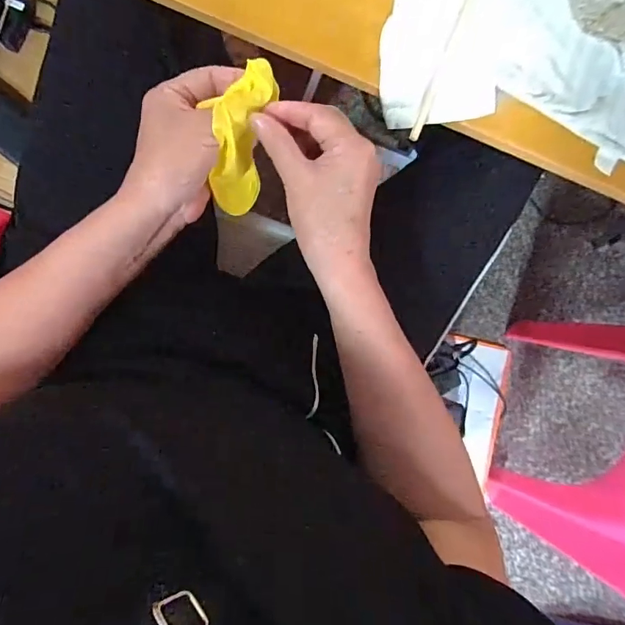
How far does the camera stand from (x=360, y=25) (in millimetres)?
396

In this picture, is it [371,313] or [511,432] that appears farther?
[511,432]

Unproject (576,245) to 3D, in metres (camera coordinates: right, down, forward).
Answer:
(0.549, -0.146, 0.996)

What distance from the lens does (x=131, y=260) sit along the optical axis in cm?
30.0

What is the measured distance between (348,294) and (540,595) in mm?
996

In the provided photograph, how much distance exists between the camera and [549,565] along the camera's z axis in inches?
39.49

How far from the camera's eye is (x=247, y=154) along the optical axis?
33.8 centimetres

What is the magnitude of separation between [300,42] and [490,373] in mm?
575

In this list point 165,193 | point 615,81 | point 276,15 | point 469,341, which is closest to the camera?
point 165,193

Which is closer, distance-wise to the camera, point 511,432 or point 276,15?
point 276,15

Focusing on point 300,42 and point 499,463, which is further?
point 499,463

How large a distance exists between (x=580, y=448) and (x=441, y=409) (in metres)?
0.83

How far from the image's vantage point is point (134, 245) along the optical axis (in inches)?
11.57

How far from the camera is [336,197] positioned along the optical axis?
29.4 cm

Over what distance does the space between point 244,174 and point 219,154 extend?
0.110ft

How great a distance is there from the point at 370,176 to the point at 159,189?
0.14 meters

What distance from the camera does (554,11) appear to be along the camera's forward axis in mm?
429

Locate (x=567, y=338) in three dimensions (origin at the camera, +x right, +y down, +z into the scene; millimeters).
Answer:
(492, 47, 937)

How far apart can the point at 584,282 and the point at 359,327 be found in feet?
2.89

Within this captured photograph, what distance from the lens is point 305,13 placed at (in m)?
0.40

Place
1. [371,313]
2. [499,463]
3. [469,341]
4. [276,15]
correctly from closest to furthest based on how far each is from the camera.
1. [371,313]
2. [276,15]
3. [469,341]
4. [499,463]

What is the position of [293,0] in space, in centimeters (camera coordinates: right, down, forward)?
(-1.8, -28.8, 39.4)

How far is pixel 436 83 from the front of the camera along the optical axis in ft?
1.32
